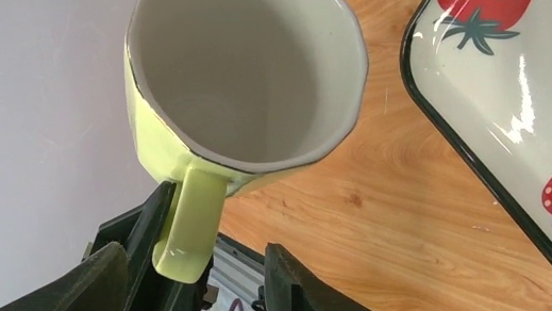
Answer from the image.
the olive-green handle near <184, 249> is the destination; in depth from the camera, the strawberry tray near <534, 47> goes closer
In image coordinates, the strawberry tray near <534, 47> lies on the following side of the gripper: right.
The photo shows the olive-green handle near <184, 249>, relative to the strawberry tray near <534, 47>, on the left.
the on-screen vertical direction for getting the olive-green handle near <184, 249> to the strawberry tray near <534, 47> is up
